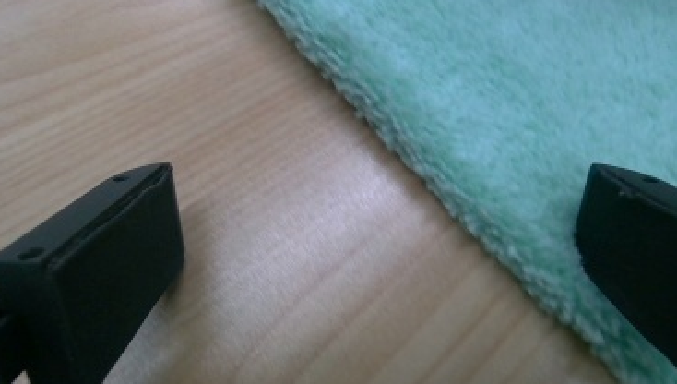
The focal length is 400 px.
Relative to the camera, is pixel column 653, row 357 farther off than pixel column 502, row 69?
No
From the camera's point of view, which is nearer: pixel column 430, row 207 or pixel column 615, row 290?
pixel column 615, row 290
how far away is pixel column 517, row 270 from the camera in this shot
Give it in centimeters. Just the number.
8.8
What distance separates pixel column 439, row 2 from the camera, in centimeters? Just the number.
11.4
Where along the depth axis is pixel column 482, row 165, counting from the camera, in centimeters? Just the number.
9.3
Give me the direct distance from pixel column 482, row 165 to pixel column 439, row 2. Give it in centimeters. Just the number.
5.3
